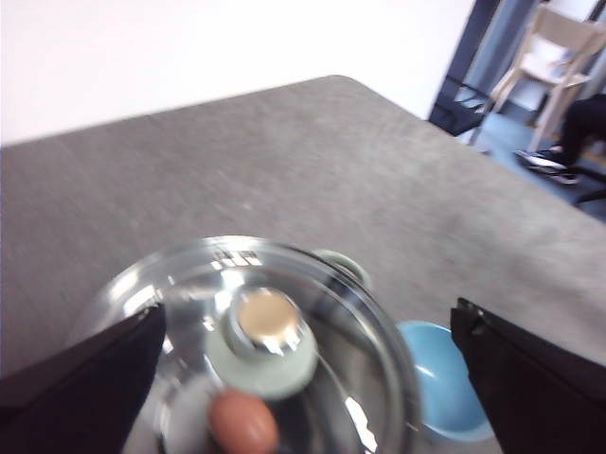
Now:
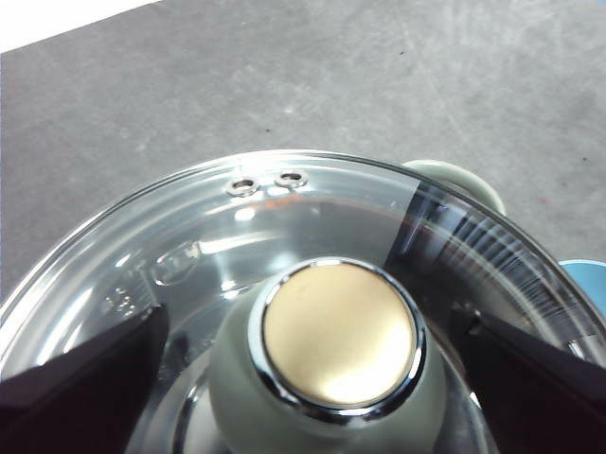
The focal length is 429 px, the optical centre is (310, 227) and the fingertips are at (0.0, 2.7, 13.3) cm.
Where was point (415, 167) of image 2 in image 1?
[318, 253]
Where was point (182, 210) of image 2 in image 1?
[184, 268]
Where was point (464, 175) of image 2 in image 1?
[348, 261]
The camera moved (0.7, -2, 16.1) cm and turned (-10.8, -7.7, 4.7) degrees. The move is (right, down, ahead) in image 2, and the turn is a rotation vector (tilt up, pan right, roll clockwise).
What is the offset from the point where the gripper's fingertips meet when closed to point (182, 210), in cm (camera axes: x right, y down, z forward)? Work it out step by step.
Same point in image 1: (184, 268)
Lens distortion: small
Corrected for the turn = (184, 268) rotated by (10.8, 7.7, -4.7) degrees = (245, 194)
Shift in x = 245 - 182 = 63 px
Pixels from centre = 245 - 310 = -65 px
Depth = (focal length * move right - pixels from centre * move ahead) / shift = (429 * 0.7 - (-65) * 16.1) / 63 = (300.3 - (-1046.5)) / 63 = 1346.8 / 63 = 21.4 cm
Right of the camera = (x - centre x) * depth / focal length = (182 - 310) * 21.4 / 429 = -6.4 cm
Down from the camera = (y - centre y) * depth / focal length = (210 - 227) * 21.4 / 429 = -0.8 cm
From the fingertips = (right, down, depth) - fingertips = (-6.4, -0.8, 21.4) - (0.0, 2.7, 13.3) = (-6.4, -3.5, 8.1) cm
Would closing now pinch that exact spot? no
